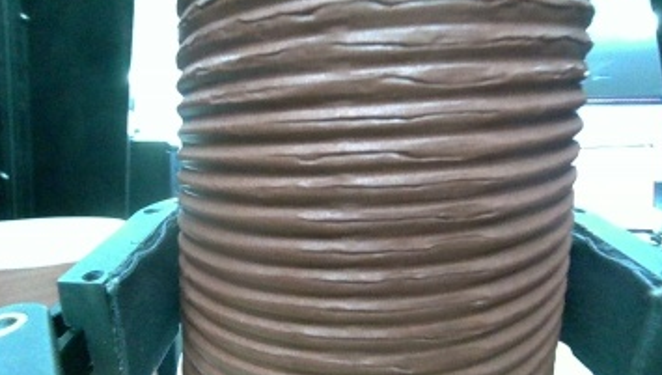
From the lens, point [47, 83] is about 4.0 ft away.
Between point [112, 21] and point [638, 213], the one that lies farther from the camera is point [638, 213].
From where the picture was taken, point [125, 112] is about 4.1 ft away.
